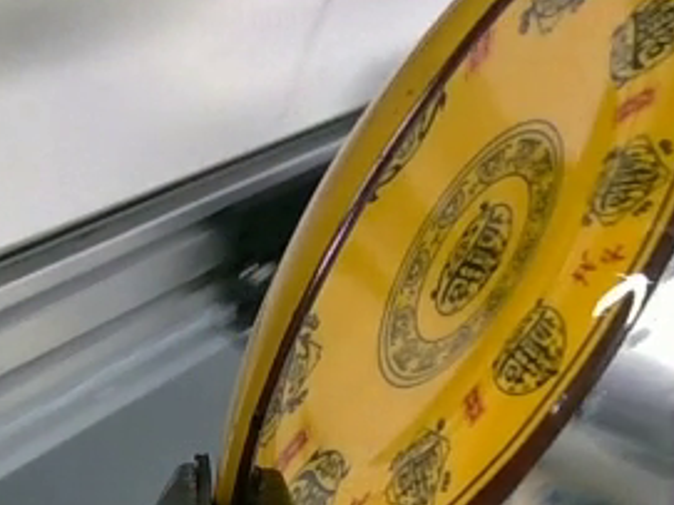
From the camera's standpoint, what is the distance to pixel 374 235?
0.514ft

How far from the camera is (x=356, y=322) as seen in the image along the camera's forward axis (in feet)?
0.542

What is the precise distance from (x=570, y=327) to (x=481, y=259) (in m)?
0.050

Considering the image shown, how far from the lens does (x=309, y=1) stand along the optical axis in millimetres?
532

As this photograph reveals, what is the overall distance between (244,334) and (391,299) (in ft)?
1.221

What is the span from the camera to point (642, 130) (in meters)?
0.210

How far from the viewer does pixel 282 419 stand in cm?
15.4

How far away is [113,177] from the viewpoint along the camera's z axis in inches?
17.58

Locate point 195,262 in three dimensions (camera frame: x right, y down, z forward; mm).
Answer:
(-74, 6, 503)

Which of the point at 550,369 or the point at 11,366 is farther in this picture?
the point at 11,366

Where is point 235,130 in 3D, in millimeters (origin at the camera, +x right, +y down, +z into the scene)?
(-53, -62, 509)

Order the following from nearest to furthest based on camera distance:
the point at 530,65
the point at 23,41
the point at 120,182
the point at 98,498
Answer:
the point at 530,65 < the point at 23,41 < the point at 120,182 < the point at 98,498

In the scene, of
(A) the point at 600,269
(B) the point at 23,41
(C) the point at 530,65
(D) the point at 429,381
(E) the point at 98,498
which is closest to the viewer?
(C) the point at 530,65

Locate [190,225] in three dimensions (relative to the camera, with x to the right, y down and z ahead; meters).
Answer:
(-0.074, -0.013, 0.493)

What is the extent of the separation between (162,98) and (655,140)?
293mm

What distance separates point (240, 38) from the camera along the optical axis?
494 millimetres

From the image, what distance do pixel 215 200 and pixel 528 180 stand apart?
0.327 meters

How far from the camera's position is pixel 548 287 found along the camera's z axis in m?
0.222

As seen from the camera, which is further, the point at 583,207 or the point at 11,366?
the point at 11,366

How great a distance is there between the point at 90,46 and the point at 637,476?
710mm

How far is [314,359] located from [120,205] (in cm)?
31.7

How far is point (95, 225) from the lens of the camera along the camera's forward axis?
0.448m

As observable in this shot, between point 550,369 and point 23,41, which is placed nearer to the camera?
point 550,369
